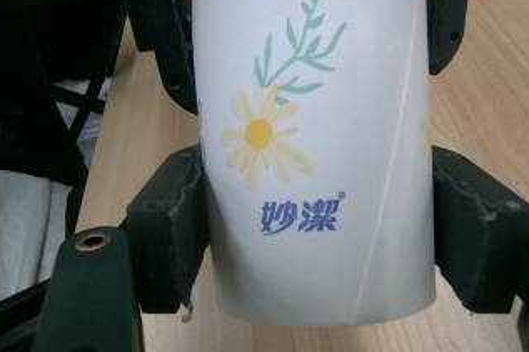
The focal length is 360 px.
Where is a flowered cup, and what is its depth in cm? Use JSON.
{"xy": [309, 19], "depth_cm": 6.4}
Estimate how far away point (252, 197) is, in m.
0.07
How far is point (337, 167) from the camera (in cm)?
6.8
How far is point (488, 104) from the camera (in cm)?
24.3
